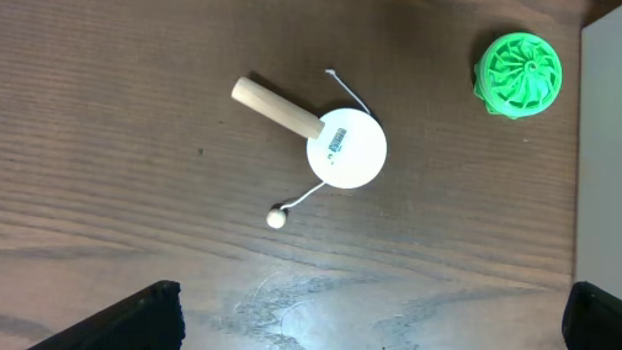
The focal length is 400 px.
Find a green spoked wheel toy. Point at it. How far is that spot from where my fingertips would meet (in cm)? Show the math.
Where the fingertips would meet: pixel (363, 304), depth: about 9.5 cm
Green spoked wheel toy: pixel (519, 67), depth: about 24.2 cm
Forward = object depth - fingertip depth = 24.2 - 9.5 = 14.7 cm
Right of the fingertips: about 9.3 cm
Down from the fingertips: about -9.1 cm
Distance = sqrt(forward^2 + right^2 + down^2) = sqrt(14.7^2 + 9.3^2 + (-9.1)^2) = 19.6 cm
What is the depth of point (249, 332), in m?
0.255
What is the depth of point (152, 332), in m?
0.086
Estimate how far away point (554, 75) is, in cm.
24.5
